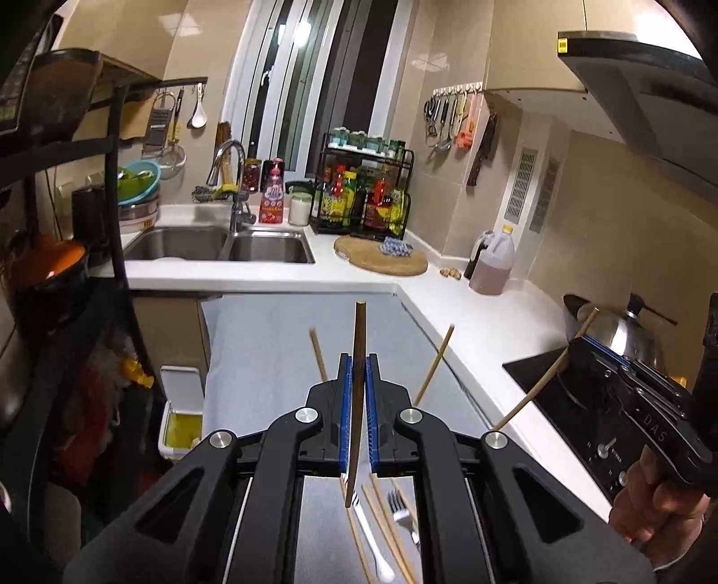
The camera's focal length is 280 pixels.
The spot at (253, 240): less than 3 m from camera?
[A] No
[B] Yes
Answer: [B] Yes
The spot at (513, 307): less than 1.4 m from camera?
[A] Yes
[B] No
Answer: [A] Yes
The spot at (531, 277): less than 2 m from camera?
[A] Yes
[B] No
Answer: [A] Yes
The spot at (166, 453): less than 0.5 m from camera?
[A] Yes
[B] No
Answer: [B] No
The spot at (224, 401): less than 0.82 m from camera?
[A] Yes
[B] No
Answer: [A] Yes
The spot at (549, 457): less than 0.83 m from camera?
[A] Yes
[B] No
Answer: [A] Yes
